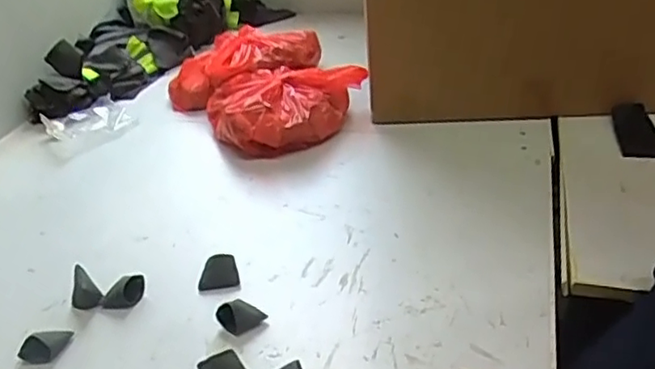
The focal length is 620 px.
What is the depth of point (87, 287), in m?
0.648
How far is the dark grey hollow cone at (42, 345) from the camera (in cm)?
60.6
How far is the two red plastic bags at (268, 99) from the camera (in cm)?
101.3
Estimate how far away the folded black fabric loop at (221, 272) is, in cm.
67.0
